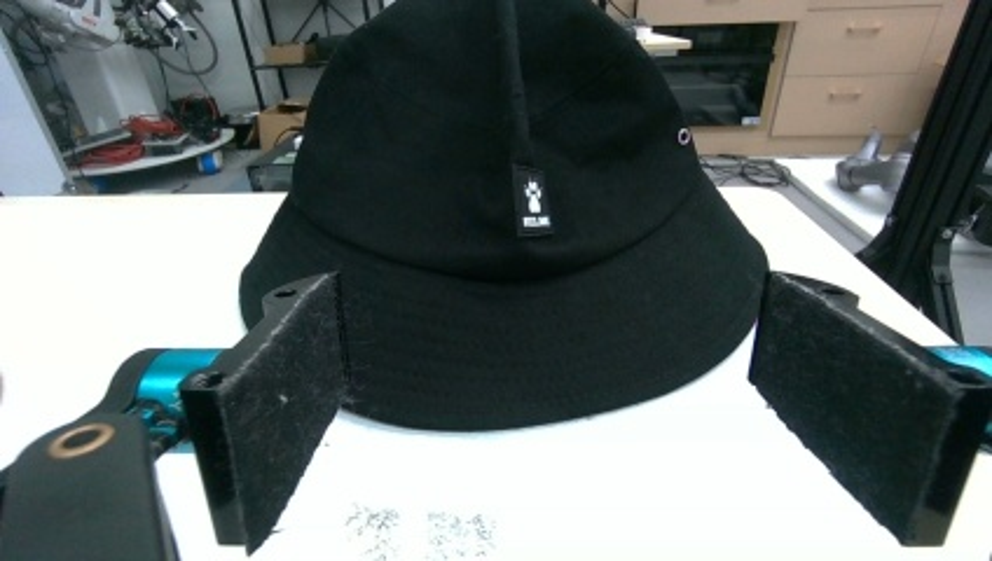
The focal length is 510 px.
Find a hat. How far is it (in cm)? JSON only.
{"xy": [504, 199], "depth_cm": 22.6}
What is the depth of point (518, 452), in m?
0.193
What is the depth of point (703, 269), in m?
0.256
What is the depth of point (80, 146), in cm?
232.8
